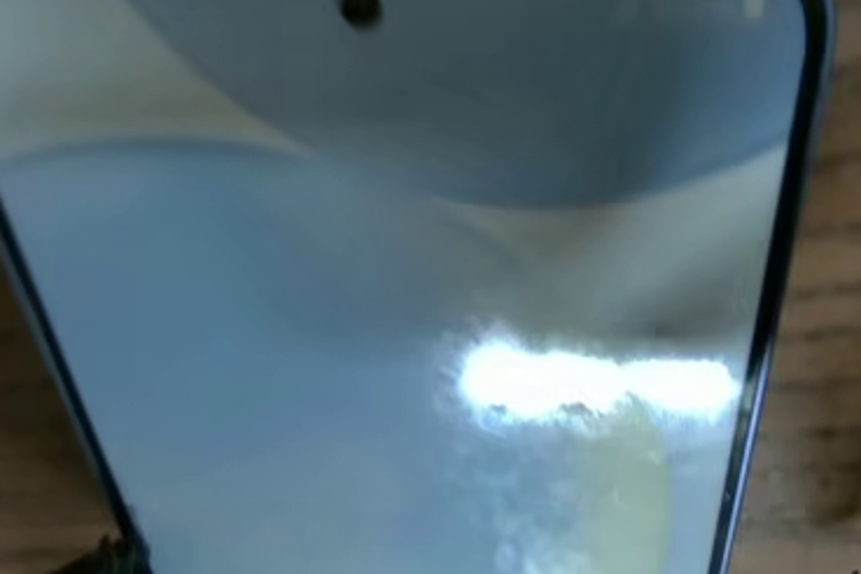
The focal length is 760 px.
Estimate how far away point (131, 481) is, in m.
0.089
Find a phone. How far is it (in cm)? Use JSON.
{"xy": [390, 171], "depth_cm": 6.7}
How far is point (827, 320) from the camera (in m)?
0.084
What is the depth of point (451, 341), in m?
0.077
